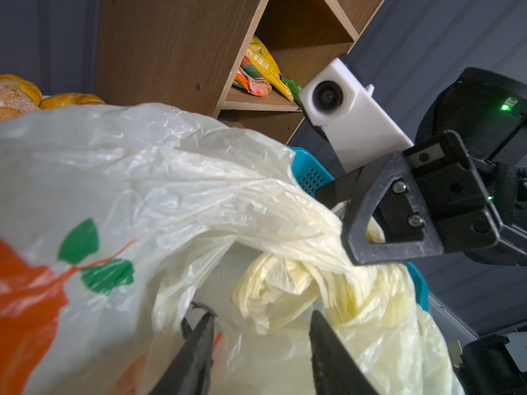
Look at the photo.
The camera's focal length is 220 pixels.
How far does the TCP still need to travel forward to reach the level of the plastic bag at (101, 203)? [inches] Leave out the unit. 0.5
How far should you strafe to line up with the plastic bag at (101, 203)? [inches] 2.3 to the left
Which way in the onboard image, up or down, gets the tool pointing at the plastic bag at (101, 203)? up
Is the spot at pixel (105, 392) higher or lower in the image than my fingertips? lower
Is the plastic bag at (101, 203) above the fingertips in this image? yes
